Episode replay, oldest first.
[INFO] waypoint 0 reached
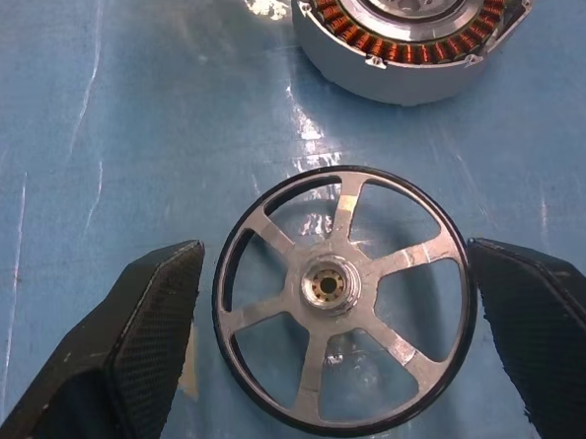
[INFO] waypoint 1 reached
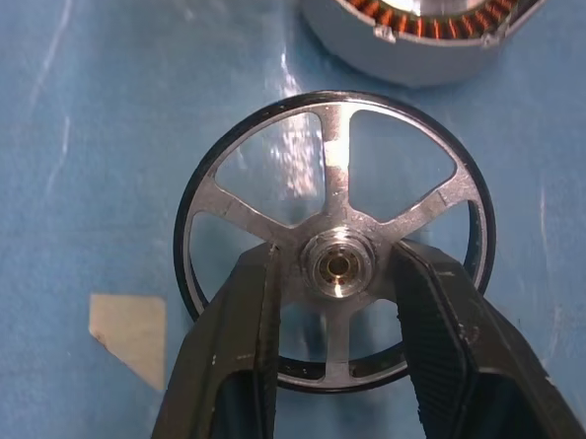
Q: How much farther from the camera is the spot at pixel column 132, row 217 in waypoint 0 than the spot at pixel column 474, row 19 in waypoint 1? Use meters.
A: 0.024
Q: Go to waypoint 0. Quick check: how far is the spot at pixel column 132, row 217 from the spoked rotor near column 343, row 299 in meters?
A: 0.095
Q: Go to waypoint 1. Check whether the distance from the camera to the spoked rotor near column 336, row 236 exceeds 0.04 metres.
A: Yes
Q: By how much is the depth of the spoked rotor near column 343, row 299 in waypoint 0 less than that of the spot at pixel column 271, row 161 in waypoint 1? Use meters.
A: 0.039
